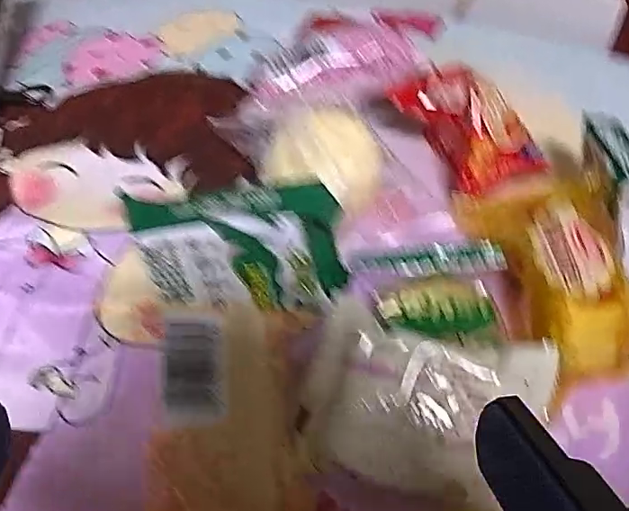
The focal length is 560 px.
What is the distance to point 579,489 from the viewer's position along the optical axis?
7.6 cm

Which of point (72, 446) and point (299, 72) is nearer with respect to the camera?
point (72, 446)

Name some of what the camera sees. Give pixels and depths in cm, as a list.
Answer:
- green-and-white bag [232, 255]: 19.2 cm
- red pouch [480, 137]: 25.6 cm
- crinkled white packet [408, 407]: 17.3 cm
- pale round bun [324, 151]: 23.2 cm
- barcode [194, 368]: 16.7 cm
- yellow pack [579, 290]: 19.4 cm

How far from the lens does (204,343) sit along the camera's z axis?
6.79 inches

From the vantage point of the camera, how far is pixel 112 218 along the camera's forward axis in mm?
241

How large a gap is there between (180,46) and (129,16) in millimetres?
67

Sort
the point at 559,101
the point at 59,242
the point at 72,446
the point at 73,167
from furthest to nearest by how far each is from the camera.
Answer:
the point at 559,101
the point at 73,167
the point at 59,242
the point at 72,446

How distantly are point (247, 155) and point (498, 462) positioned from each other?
20.7cm

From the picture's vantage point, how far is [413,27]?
38.3cm

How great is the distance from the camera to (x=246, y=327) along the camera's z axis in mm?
179

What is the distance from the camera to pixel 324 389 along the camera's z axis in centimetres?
17.8

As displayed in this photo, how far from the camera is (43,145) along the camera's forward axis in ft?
0.887

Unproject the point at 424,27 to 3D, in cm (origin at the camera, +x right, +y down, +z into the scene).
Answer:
(8.6, -16.8, 38.4)

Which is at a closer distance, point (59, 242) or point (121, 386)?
point (121, 386)

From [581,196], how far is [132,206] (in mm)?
194

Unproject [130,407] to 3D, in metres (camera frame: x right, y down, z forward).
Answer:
(-0.067, 0.057, 0.190)

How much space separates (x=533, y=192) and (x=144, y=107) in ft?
0.706

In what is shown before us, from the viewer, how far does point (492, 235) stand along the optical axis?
0.237 meters
